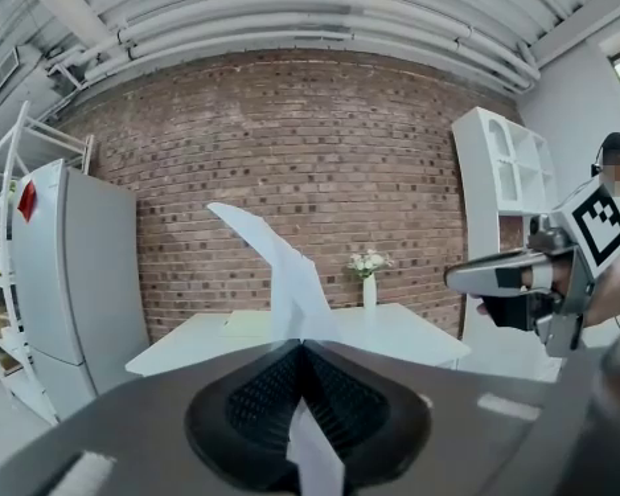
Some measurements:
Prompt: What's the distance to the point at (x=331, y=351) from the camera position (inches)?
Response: Close to 4 inches.

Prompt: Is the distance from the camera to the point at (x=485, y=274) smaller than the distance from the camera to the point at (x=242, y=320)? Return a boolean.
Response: true

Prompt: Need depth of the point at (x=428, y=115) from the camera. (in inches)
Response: Around 47 inches.

